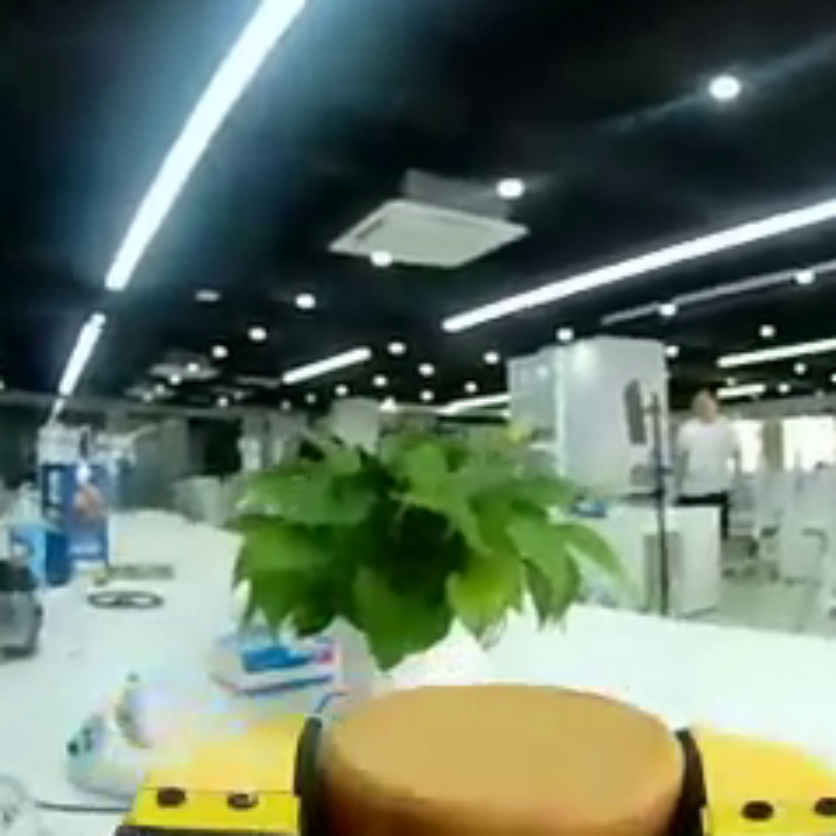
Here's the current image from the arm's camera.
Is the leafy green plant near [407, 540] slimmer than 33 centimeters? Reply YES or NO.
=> YES
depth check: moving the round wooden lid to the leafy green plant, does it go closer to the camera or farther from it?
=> farther
